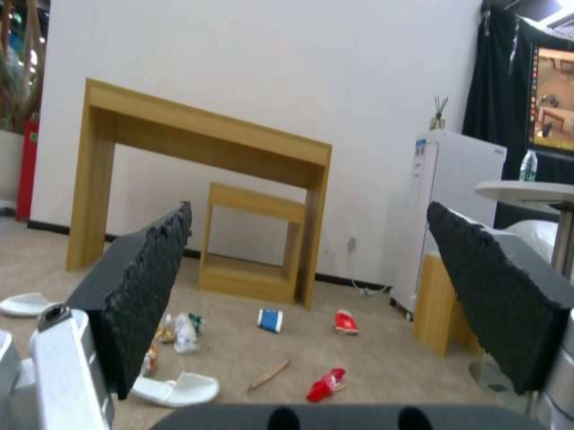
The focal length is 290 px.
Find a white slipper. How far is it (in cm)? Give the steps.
Location: (192, 389)
Endpoints: (134, 394), (219, 386)
Size in pixels = sqrt((219 - 134)^2 + (394 - 386)^2) = 85 px
Actual size ≈ 23.7 cm
Distance from the camera = focal length * actual size / size in pixels = 290 * 23.7 / 85 = 80.9 cm
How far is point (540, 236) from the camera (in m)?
2.246
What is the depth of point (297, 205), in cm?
171.8
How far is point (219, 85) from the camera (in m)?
2.154
